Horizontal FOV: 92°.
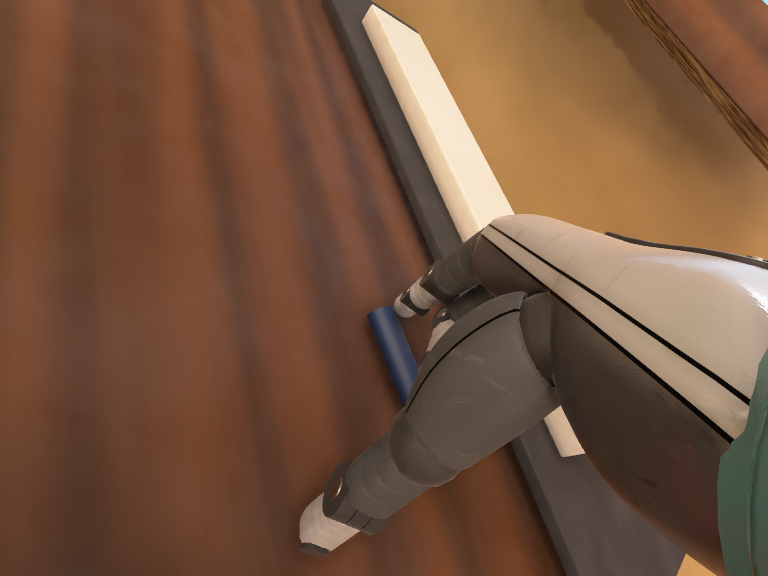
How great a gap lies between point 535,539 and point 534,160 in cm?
85.2

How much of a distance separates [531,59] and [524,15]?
0.115 m

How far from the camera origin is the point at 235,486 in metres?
0.137

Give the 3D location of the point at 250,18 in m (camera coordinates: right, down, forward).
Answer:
(-0.104, -0.210, 0.290)

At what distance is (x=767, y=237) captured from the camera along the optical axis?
59.9 centimetres

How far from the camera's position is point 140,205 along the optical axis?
166 mm

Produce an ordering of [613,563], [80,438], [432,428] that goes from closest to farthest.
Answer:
[432,428] → [80,438] → [613,563]

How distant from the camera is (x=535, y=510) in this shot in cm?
22.3

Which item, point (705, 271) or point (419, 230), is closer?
point (705, 271)

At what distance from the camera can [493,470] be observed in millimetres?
218

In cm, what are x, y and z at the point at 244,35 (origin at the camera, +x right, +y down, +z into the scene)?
(-10.3, -18.6, 27.4)

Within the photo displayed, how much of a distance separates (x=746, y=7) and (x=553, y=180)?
490mm

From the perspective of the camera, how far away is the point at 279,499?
0.143 m

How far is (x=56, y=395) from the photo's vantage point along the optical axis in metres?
0.119

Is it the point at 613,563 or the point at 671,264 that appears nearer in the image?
the point at 671,264

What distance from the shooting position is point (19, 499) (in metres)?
0.104

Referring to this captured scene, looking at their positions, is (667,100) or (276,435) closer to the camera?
(276,435)

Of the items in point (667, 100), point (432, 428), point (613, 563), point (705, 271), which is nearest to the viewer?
point (705, 271)

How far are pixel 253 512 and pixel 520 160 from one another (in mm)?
950

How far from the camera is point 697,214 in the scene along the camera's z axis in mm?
664

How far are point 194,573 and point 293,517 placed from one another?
0.036 m

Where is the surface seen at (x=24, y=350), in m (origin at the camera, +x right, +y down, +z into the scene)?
(-0.115, 0.020, 0.120)

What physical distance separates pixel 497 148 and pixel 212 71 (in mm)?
855
